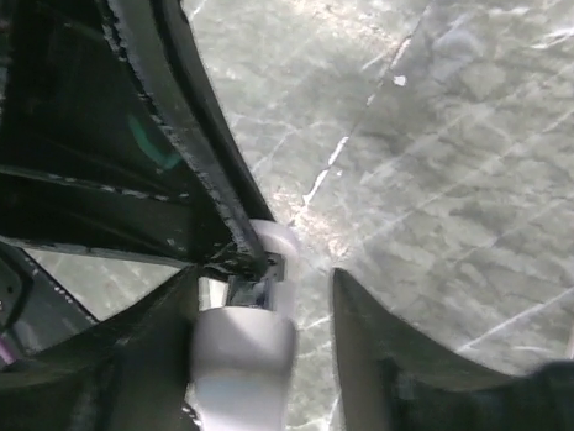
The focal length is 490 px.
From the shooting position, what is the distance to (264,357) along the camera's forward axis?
0.393 feet

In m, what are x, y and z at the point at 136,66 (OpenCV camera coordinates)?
(-0.031, -0.030, 0.098)

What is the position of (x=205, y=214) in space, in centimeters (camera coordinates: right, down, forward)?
(-2.3, 0.0, 13.6)

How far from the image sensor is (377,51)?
27.0cm

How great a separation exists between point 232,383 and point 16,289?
0.327 m

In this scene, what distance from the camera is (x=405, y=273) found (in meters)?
0.274

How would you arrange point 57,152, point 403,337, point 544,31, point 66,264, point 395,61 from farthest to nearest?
point 66,264
point 395,61
point 544,31
point 57,152
point 403,337

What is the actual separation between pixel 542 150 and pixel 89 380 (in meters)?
0.242

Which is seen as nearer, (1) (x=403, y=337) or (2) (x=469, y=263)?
(1) (x=403, y=337)

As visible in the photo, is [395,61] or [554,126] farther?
[395,61]

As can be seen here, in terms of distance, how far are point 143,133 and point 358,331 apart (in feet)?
0.230

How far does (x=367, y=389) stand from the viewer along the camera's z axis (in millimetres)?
84

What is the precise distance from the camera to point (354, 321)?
101mm

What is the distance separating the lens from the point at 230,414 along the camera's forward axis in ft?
0.430

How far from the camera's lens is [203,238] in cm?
14.2

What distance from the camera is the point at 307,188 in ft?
0.957

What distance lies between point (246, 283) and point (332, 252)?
146 millimetres

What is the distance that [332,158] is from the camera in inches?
11.21

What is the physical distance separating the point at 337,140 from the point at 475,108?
0.076 m

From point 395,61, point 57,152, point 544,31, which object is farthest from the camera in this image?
point 395,61

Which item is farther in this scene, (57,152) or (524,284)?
(524,284)

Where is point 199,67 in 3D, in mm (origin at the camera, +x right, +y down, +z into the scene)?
(-23, -39, 129)

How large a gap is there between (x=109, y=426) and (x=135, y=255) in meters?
0.071
